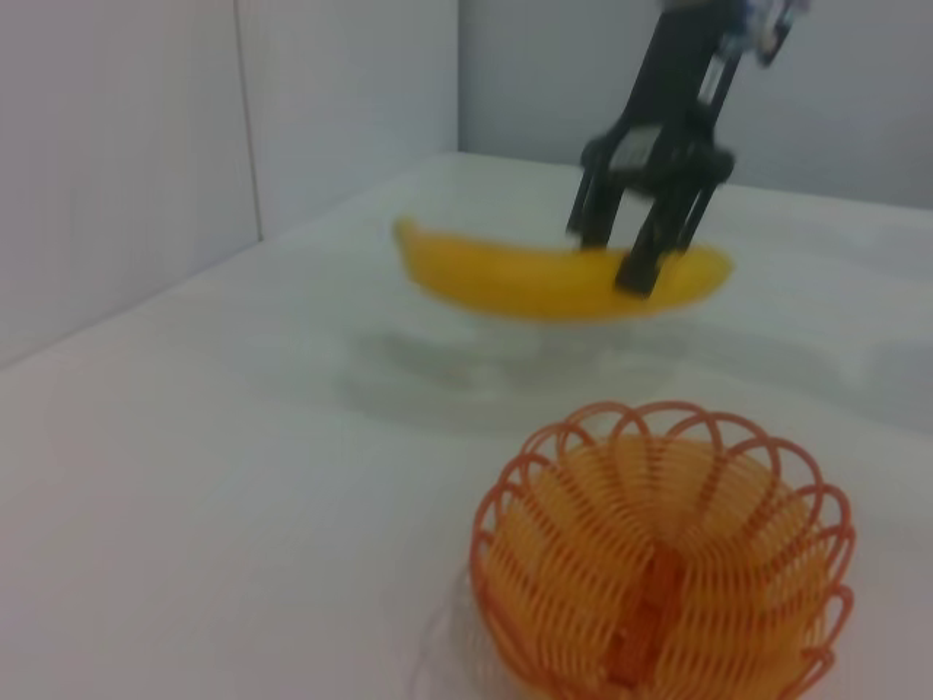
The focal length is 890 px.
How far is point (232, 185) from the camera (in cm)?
65.8
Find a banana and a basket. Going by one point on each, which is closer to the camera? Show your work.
Banana: pixel (490, 277), depth ≈ 41.3 cm
Basket: pixel (656, 562), depth ≈ 35.7 cm
Comparison: 35.7 < 41.3
Answer: basket
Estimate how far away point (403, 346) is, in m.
0.547
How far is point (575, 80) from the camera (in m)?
0.903
